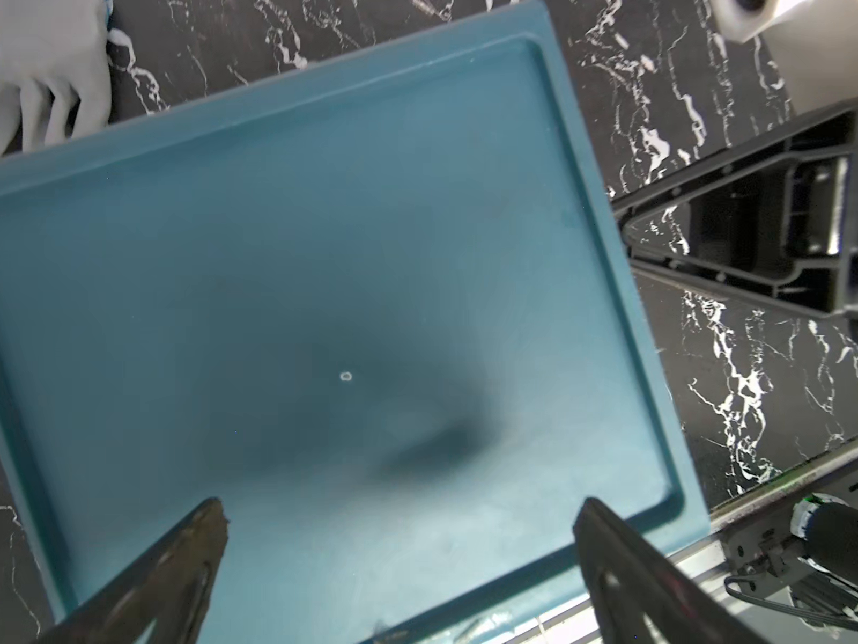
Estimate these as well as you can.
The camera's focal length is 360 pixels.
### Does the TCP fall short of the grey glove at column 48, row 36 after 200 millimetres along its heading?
Yes

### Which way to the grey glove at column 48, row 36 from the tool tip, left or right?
Going by the photo, left.

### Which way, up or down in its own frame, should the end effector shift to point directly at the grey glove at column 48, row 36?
Move up.

